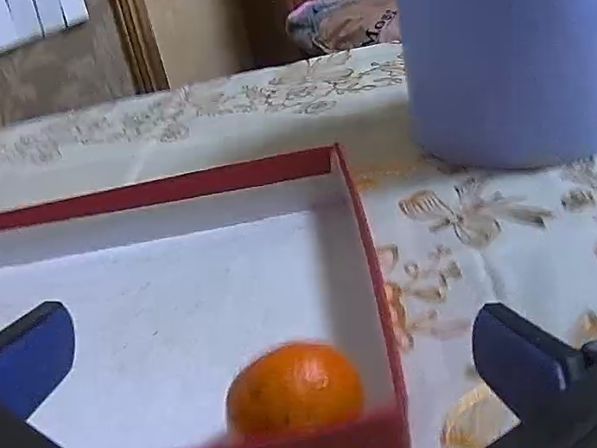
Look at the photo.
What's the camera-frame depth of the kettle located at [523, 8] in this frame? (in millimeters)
322mm
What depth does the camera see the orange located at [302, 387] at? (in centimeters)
18.3cm
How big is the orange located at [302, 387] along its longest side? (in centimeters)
4.2cm
